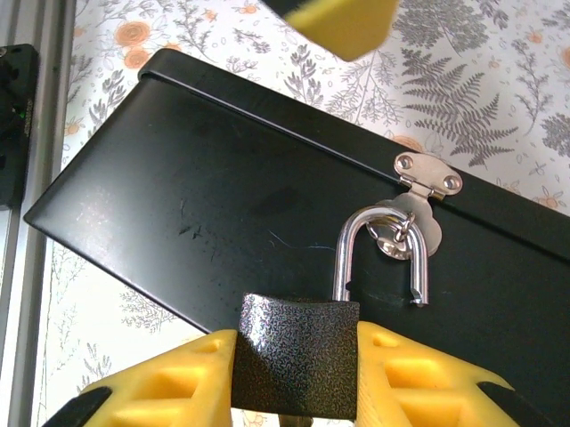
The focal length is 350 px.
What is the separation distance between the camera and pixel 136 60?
1.245 feet

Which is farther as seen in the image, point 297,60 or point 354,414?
point 297,60

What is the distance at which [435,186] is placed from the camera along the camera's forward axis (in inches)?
4.92

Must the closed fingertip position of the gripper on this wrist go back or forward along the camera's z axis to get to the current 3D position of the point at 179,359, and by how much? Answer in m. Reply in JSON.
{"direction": "back", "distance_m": 0.020}

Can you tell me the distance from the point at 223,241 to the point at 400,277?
6.1 centimetres

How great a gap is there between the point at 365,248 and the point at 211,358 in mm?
66

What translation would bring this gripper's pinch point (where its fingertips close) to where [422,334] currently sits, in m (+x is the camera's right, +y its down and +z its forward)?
(0.043, 0.005, 0.021)

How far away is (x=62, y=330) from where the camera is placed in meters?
0.268

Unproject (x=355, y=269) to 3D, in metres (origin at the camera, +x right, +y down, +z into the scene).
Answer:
(0.023, 0.019, 0.118)

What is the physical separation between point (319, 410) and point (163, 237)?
0.241 ft

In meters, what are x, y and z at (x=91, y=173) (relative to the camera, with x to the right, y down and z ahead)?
(-0.074, -0.015, 0.131)

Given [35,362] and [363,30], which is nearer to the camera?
[363,30]

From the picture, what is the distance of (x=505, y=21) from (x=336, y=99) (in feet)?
0.756

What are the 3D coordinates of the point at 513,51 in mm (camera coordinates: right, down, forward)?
(248, -178, 378)

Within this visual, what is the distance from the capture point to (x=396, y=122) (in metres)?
0.341

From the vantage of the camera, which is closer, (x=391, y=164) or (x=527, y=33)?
(x=391, y=164)

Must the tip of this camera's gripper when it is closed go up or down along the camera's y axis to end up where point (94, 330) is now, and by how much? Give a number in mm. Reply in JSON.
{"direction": "down", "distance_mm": 56}

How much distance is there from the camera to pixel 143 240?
121 mm

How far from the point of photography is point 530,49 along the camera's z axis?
0.378 metres

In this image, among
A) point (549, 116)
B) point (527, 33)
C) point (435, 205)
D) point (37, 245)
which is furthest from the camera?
point (527, 33)

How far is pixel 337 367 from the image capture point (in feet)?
0.272

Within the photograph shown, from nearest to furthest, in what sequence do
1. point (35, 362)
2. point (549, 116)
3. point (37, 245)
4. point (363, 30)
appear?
point (363, 30) → point (35, 362) → point (37, 245) → point (549, 116)

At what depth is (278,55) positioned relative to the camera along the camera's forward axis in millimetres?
379

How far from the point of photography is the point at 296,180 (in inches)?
5.09

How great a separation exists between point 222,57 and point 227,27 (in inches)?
1.87

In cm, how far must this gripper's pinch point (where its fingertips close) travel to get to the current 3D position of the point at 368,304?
3.4

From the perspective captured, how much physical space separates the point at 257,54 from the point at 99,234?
316 mm
